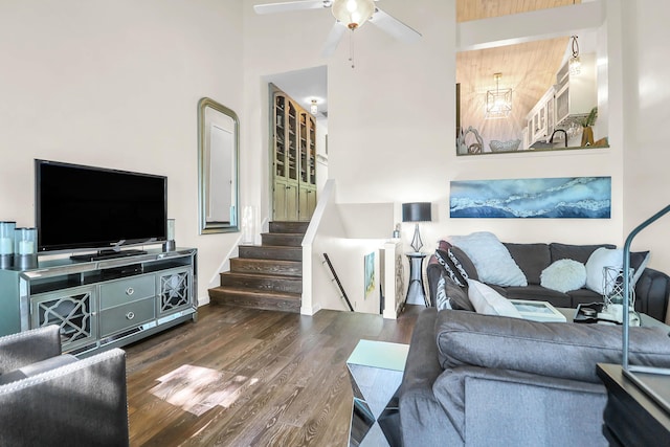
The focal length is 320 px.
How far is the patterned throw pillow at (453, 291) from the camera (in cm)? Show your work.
Edges: (435, 306), (472, 306)
Real span ≈ 21.5 cm
Span in the image = 472 − 435 = 37 px
Distance from the camera = focal length × real span ÷ span in the image = 320 × 21.5 ÷ 37 = 185.9 cm
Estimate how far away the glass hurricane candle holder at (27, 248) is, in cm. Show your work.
Edges: (26, 227), (26, 270)
Real span ≈ 29.6 cm
Span in the image = 270 − 227 = 43 px
Distance from the camera = focal length × real span ÷ span in the image = 320 × 29.6 ÷ 43 = 220.3 cm
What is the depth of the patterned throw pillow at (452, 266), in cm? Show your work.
Edges: (437, 248), (465, 287)
Real span ≈ 41.0 cm
Span in the image = √((465 − 437)² + (287 − 248)²) = 48 px
Distance from the camera = focal length × real span ÷ span in the image = 320 × 41.0 ÷ 48 = 273.3 cm
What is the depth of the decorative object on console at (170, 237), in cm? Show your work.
Edges: (169, 218), (169, 251)
Real span ≈ 35.7 cm
Span in the image = 251 − 218 = 33 px
Distance from the camera = focal length × real span ÷ span in the image = 320 × 35.7 ÷ 33 = 346.2 cm
